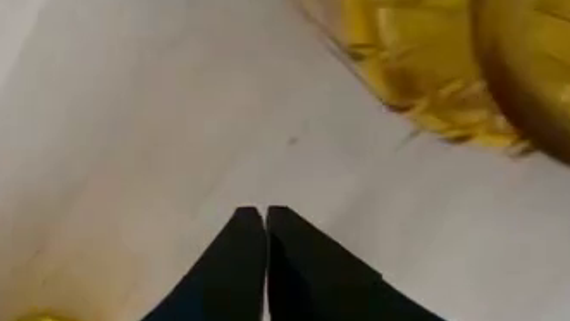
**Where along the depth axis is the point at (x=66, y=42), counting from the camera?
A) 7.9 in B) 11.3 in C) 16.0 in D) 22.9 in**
A

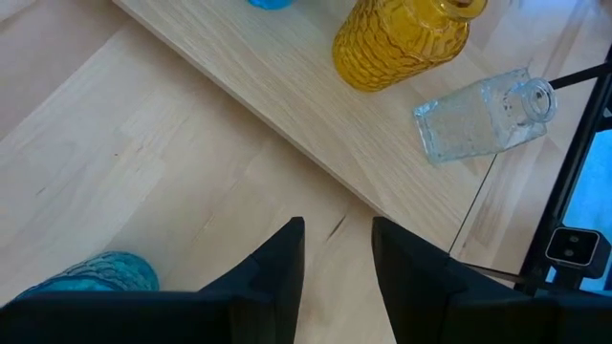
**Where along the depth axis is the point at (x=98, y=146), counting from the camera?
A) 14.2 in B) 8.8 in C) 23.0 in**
B

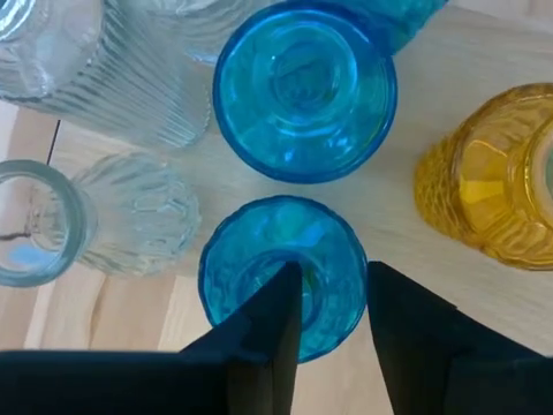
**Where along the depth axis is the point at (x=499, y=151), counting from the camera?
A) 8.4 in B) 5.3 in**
B

